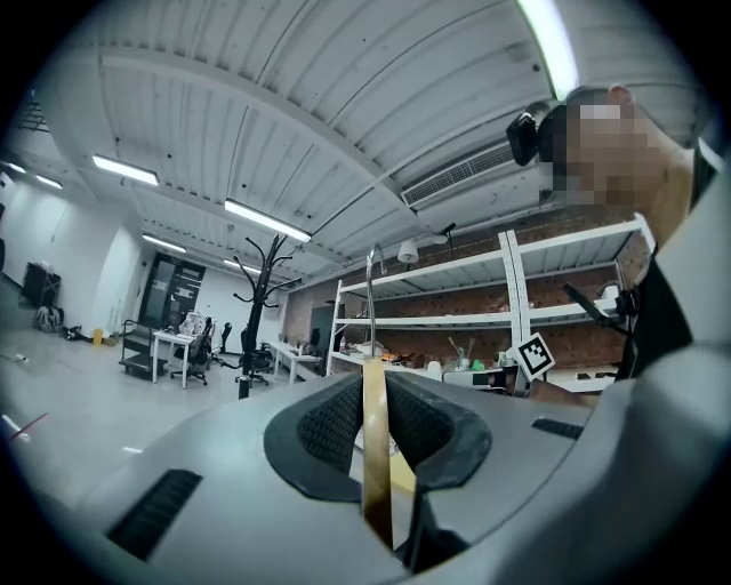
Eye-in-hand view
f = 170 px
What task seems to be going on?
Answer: Moving a hanger with a gripper
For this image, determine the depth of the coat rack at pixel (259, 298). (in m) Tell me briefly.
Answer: 0.78 meters, roughly.
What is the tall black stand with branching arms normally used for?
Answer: It is used for hanging up coats and other clothes.
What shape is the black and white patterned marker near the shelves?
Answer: Square
